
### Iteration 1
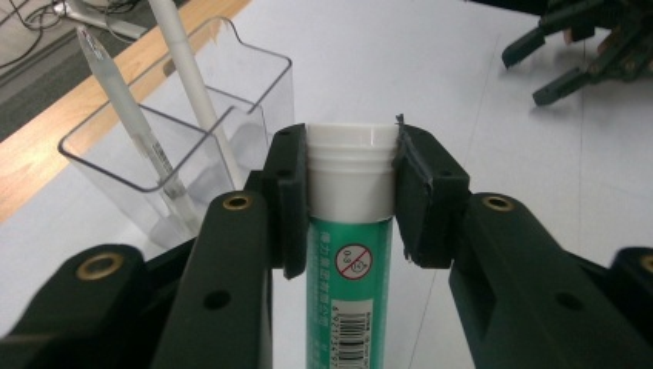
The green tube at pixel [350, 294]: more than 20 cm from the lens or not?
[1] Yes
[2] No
[2] No

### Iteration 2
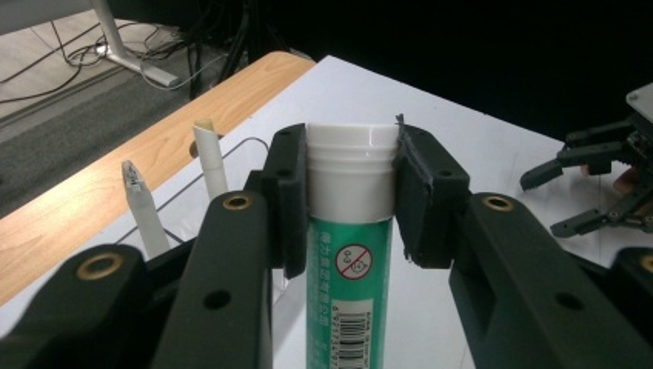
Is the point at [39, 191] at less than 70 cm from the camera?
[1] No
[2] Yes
[1] No
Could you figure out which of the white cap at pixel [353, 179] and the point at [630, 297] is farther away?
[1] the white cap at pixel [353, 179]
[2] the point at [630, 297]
[1] the white cap at pixel [353, 179]
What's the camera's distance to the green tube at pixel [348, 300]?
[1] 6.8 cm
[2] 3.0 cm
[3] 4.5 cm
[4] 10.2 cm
[4] 10.2 cm
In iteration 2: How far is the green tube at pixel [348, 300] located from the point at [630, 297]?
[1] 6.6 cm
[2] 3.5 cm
[1] 6.6 cm
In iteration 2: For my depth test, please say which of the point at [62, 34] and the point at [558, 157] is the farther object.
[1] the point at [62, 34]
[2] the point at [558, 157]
[1] the point at [62, 34]
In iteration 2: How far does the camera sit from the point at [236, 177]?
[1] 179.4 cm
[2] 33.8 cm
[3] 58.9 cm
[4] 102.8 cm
[2] 33.8 cm
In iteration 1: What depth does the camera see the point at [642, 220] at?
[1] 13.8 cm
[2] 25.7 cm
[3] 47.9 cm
[2] 25.7 cm
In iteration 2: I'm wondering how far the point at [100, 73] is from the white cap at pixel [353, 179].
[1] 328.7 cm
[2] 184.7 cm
[2] 184.7 cm
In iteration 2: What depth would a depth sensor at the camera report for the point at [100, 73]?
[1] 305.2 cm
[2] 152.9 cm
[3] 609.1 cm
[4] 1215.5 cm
[2] 152.9 cm
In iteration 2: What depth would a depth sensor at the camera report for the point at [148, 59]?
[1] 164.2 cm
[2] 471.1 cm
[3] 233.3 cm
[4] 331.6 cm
[1] 164.2 cm
